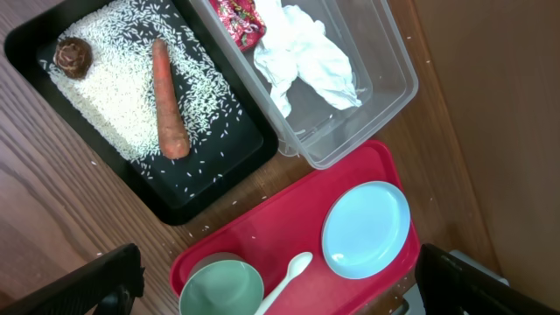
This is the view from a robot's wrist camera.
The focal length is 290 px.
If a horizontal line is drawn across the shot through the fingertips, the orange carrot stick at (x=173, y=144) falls above it.
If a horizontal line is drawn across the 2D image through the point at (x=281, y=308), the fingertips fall above it.
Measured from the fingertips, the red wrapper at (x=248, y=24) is 12.9 in away.
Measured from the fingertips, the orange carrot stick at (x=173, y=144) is 11.2 in away.
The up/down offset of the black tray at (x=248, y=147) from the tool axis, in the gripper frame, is 3.8 in down.
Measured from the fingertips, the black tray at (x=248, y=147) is 12.8 in away.
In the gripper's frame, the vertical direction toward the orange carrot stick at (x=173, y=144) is down.
